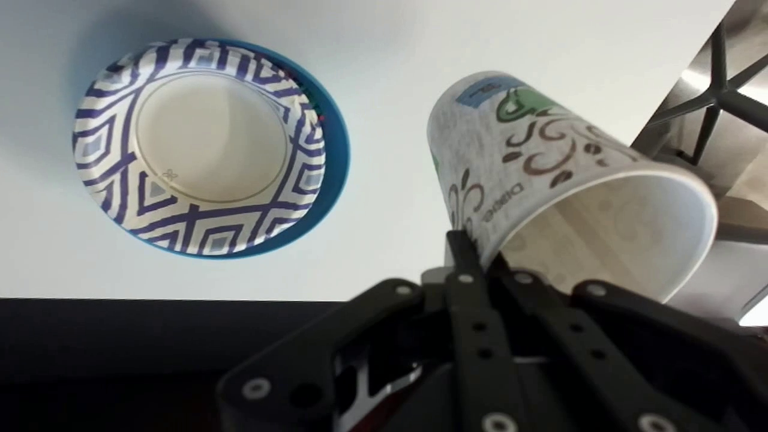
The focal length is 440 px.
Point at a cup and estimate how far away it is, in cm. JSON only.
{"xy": [588, 212], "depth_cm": 20.3}
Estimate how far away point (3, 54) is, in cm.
28.2
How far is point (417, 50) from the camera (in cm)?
36.0
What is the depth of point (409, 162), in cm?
43.0
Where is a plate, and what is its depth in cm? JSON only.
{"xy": [198, 141], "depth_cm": 30.9}
